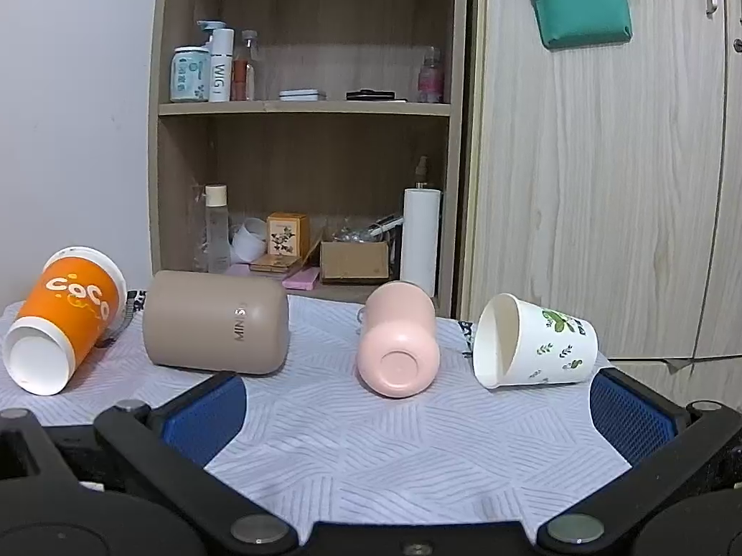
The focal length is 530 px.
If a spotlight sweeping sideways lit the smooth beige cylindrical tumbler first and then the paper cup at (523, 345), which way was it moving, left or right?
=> right
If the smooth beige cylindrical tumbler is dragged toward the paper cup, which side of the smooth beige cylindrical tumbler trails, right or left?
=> left
